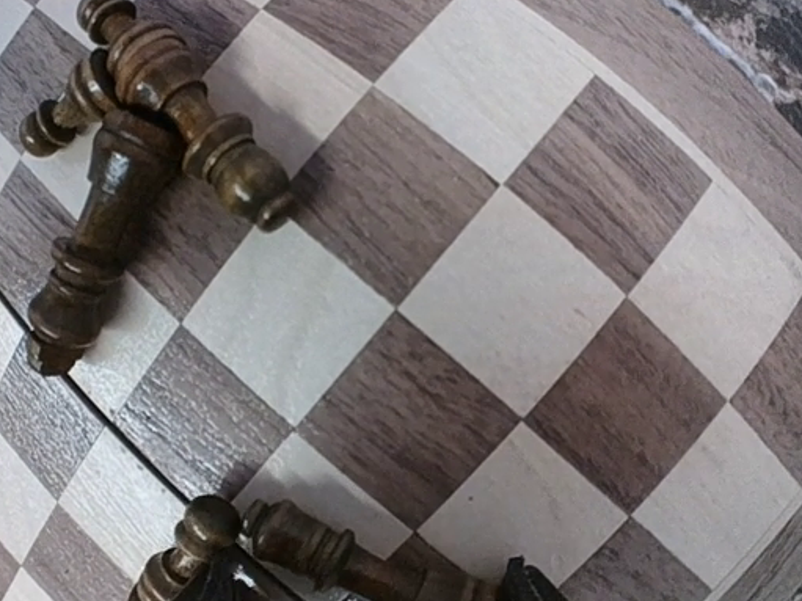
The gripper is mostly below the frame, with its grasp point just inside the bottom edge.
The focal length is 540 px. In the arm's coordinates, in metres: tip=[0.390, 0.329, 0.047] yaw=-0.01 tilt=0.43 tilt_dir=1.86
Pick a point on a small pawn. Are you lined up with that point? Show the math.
Small pawn: at (51, 129)
Spot straight below the gripper: (367, 596)
Gap right in the image ≈ -0.066 m
Gap up in the image ≈ 0.093 m
Image right, in the arm's axes = (cos(yaw), sin(yaw)) = (cos(-0.01), sin(-0.01)) = (1.000, -0.010)
Image up, in the arm's axes = (-sin(yaw), cos(yaw)) = (0.010, 1.000)
Move = gap right * image right + gap up * image up = -0.066 * (1.000, -0.010) + 0.093 * (0.010, 1.000) = (-0.065, 0.094) m
New position = tip + move = (0.390, 0.329) + (-0.065, 0.094) = (0.325, 0.423) m
Distance to move = sqrt((-0.065)^2 + 0.094^2) = 0.114 m
Lined up (within 0.02 m)? 0.114 >= 0.02, so no
